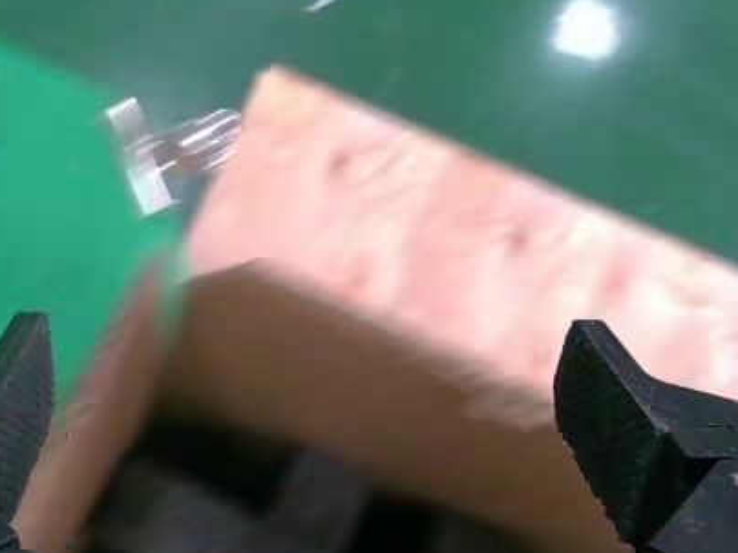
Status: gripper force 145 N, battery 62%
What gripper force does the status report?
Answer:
The gripper force is 145 N.
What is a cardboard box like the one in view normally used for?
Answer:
It is normally used for storing or carrying things.
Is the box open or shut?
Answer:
The box is open.
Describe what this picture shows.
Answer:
A blurry close-up shows two black gripper fingers over an open brown box with a pinkish flap, with a clear plastic item beside it on a green surface.
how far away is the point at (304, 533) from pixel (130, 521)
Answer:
About 91 mm.
